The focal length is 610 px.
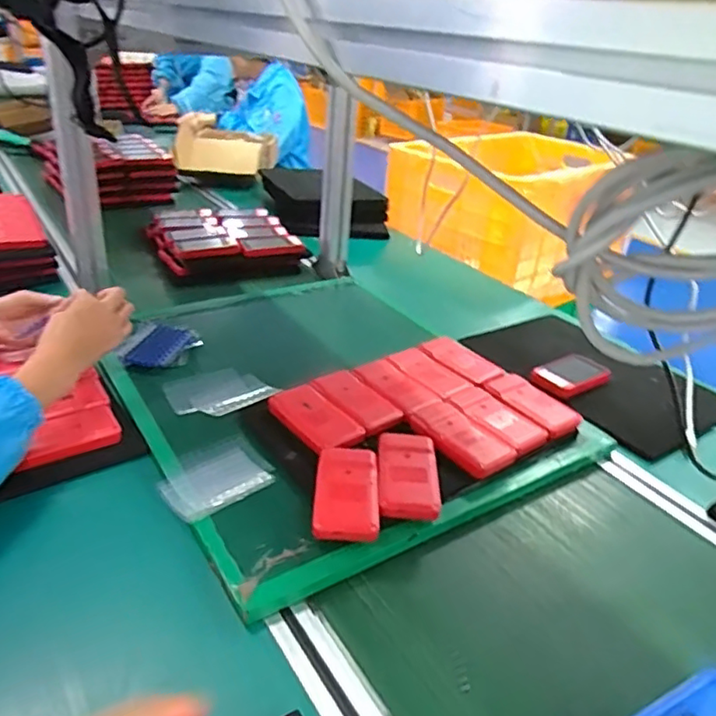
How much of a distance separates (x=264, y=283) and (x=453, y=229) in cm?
69.1

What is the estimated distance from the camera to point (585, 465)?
2.452ft

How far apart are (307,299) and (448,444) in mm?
521

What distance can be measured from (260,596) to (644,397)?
69.0cm

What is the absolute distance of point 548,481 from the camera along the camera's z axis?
0.71m

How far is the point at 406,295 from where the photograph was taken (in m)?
1.41

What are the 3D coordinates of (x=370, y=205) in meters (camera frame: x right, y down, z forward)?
(0.030, -0.380, 1.525)

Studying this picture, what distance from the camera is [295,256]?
1.25 metres

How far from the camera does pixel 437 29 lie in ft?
0.87

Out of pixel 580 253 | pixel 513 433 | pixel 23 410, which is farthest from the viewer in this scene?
pixel 513 433

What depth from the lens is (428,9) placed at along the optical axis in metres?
0.27

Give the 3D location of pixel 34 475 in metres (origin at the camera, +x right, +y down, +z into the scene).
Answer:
(-0.348, 0.127, 0.658)

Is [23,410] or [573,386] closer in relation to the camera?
[23,410]

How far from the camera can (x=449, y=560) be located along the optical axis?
0.60m

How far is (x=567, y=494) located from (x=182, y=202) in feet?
4.46

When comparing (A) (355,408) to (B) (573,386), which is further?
(B) (573,386)

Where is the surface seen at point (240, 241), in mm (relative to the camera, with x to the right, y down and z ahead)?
(-244, -241, 1262)

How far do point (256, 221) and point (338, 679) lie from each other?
3.466ft

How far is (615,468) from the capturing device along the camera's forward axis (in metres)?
0.77

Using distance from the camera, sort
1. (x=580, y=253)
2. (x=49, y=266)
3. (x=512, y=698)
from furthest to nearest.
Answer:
(x=49, y=266)
(x=512, y=698)
(x=580, y=253)

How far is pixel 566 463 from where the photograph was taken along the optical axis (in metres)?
0.73

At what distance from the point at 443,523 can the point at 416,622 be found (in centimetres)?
11.7

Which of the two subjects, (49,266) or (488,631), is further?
(49,266)
